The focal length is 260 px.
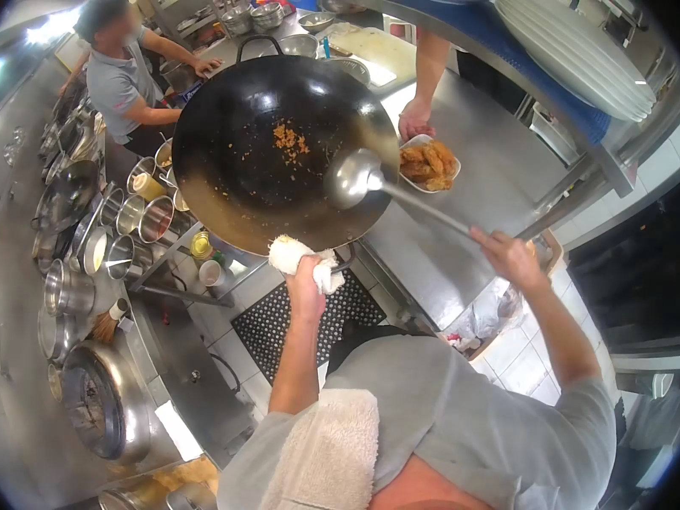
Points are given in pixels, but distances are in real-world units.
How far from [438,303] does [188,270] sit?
1556 millimetres

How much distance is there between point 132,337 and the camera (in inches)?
24.23

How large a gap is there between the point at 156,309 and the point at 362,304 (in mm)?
972

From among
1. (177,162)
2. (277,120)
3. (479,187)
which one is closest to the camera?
(177,162)

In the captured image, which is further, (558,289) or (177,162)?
(558,289)

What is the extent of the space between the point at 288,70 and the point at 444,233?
51.7 cm

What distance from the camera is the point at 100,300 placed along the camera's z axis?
0.677 meters

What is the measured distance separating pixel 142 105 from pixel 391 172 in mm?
1007

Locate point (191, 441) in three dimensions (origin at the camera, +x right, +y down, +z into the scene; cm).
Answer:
(-42.0, 54.4, 51.9)

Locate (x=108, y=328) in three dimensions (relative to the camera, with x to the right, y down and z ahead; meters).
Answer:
(-0.861, 0.277, 0.654)

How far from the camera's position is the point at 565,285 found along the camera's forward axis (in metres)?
1.199

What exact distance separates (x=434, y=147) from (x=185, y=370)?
3.407 feet

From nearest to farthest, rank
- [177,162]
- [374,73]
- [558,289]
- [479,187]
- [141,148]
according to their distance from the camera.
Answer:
[177,162] → [479,187] → [374,73] → [141,148] → [558,289]

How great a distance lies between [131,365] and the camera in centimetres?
66.8

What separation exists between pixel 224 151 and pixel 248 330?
111.7 centimetres

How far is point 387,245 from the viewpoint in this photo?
58.8 cm

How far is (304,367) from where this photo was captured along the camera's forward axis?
0.398m

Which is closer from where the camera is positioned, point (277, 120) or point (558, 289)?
point (277, 120)

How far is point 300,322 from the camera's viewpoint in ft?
1.299

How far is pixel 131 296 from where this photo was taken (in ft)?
2.239

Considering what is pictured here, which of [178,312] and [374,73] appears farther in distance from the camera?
[178,312]

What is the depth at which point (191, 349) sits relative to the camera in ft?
2.900

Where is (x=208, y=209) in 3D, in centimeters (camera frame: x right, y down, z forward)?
(-22.8, -8.0, 40.8)
